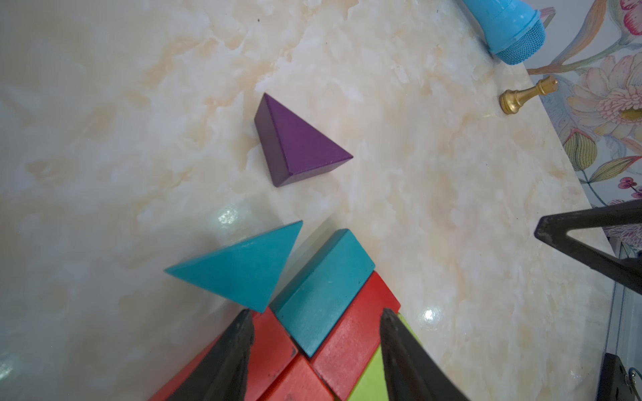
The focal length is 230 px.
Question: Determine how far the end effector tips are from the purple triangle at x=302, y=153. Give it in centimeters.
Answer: I estimate 7 cm.

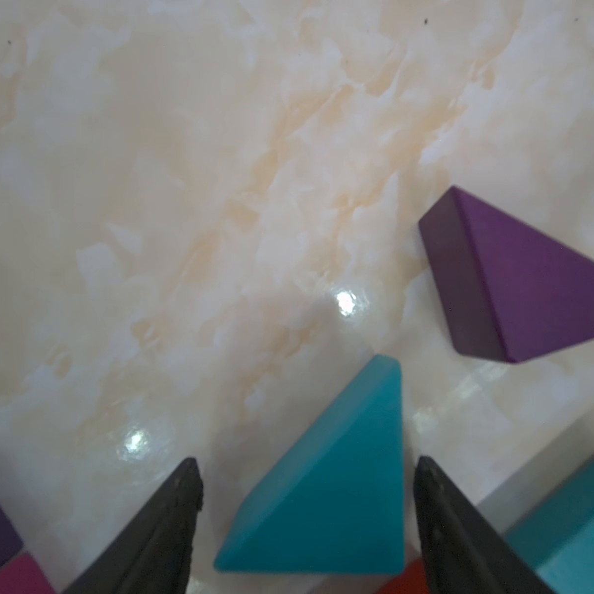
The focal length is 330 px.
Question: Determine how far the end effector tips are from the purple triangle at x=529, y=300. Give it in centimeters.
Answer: I estimate 7 cm.

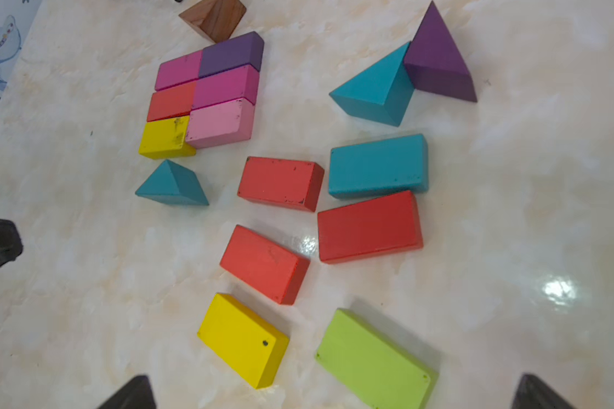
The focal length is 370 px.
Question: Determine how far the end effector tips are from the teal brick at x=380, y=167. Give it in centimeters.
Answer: I estimate 15 cm.

